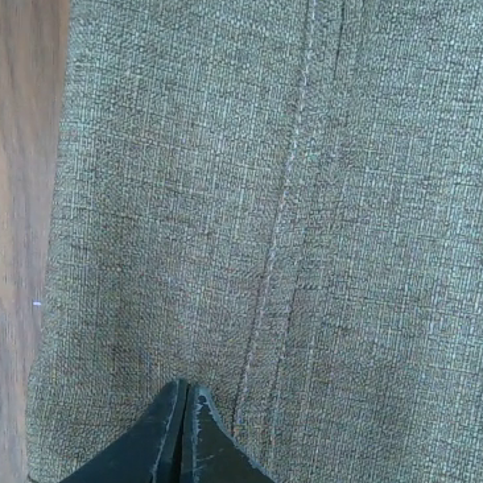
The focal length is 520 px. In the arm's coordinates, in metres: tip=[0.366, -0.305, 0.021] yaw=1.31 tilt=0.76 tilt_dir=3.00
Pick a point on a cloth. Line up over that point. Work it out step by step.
Cloth: pixel (343, 207)
Spot straight below the gripper: (187, 396)
Gap right in the picture: about 0.043 m
Gap up in the picture: about 0.054 m
Picture right, in the arm's axes = (cos(yaw), sin(yaw)) = (cos(1.31), sin(1.31)) = (0.258, 0.966)
Picture up, in the arm's axes = (-sin(yaw), cos(yaw)) = (-0.966, 0.258)
Move = gap right * picture right + gap up * picture up = 0.043 * (0.258, 0.966) + 0.054 * (-0.966, 0.258) = (-0.041, 0.055) m
New position = tip + move = (0.366, -0.305) + (-0.041, 0.055) = (0.325, -0.250) m
Length of the move = sqrt((-0.041)^2 + 0.055^2) = 0.069 m
Already lined up (within 0.02 m)? 0.069 >= 0.02, so no
